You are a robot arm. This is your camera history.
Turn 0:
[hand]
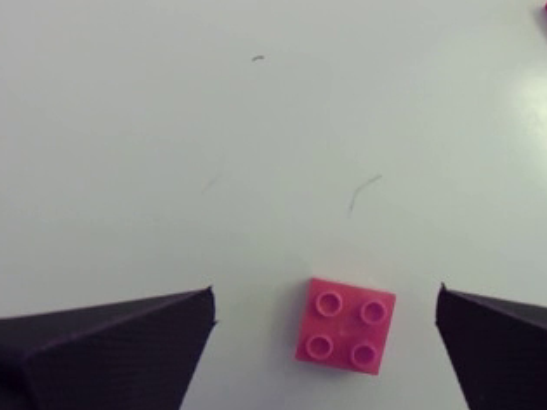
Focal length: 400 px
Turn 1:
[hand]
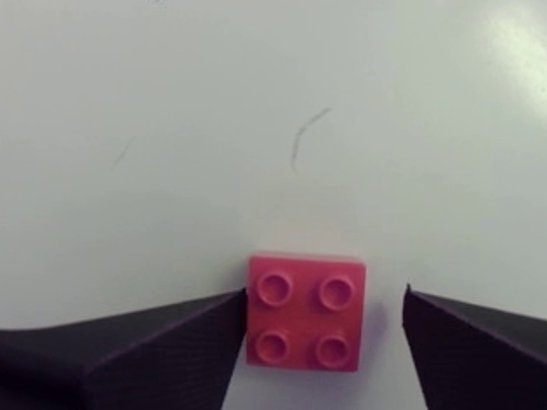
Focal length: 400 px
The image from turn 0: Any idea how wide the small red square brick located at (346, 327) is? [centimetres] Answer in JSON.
{"value_cm": 3.2}

